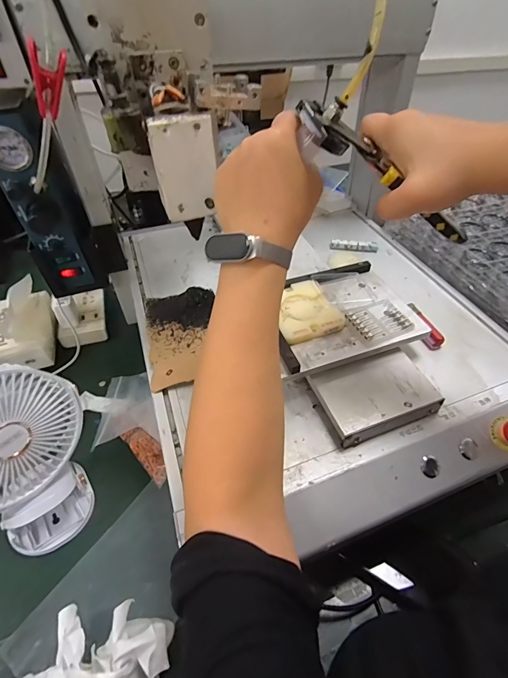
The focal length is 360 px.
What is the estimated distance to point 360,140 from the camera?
0.269 metres

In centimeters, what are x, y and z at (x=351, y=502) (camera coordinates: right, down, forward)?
(9.2, 15.3, 33.7)

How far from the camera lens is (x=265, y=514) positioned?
261 mm

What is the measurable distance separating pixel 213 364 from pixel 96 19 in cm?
32.1

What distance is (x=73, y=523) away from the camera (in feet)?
1.521

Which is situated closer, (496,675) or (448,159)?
(496,675)

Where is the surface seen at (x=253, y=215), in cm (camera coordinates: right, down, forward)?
(0.0, -9.4, 27.2)

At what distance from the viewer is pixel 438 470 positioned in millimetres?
357

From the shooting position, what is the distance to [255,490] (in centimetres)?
26.0

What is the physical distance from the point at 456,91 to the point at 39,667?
1981mm

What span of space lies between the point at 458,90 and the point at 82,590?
1916 millimetres

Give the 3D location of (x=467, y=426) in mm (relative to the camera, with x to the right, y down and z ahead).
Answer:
(227, 93, 373)

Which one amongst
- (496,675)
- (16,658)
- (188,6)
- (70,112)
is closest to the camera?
(496,675)

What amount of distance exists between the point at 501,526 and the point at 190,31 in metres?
0.650

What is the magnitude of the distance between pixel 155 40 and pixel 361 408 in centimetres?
40.8

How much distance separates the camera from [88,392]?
1.979ft

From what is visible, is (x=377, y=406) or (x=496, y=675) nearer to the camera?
(x=496, y=675)

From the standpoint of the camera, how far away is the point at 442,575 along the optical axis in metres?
0.383

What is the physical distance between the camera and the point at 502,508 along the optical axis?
17.87 inches

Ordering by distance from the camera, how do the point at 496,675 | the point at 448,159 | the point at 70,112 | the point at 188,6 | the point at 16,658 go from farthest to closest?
the point at 70,112 > the point at 16,658 > the point at 188,6 > the point at 448,159 > the point at 496,675

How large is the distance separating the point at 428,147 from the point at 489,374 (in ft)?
0.952

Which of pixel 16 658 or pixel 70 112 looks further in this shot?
pixel 70 112

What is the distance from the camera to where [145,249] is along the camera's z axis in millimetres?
624
